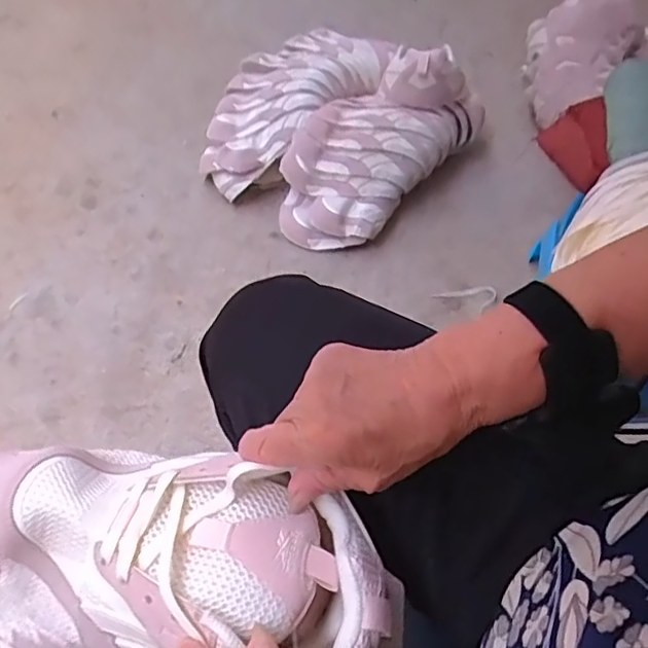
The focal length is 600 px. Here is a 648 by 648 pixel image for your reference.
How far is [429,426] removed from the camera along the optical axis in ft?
0.95

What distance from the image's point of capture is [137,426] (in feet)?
2.76

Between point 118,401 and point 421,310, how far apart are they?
0.47 meters

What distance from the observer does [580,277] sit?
0.965 feet

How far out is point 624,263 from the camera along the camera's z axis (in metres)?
0.29

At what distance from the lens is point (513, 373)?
28.7 cm

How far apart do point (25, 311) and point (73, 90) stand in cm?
53.2

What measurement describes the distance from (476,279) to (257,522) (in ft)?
2.34

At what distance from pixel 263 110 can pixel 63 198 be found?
39.8 cm

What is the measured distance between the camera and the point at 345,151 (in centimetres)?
96.0

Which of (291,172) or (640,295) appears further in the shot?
(291,172)

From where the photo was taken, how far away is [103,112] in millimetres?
1173

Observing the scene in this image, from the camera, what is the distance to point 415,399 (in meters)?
0.29

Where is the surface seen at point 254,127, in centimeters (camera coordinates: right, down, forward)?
(-11.8, -33.4, 101.5)

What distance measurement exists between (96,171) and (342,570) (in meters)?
0.99

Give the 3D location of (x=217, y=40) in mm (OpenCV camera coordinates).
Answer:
(-226, -600, 1267)

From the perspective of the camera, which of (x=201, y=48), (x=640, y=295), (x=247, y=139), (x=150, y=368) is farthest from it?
(x=201, y=48)

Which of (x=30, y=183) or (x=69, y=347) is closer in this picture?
(x=69, y=347)

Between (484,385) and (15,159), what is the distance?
1.13m

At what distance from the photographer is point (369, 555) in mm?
318

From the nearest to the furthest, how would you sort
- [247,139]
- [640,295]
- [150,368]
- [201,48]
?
[640,295] < [150,368] < [247,139] < [201,48]

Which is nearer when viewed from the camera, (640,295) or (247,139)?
(640,295)

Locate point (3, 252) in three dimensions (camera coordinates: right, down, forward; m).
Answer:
(-0.545, -0.122, 1.018)
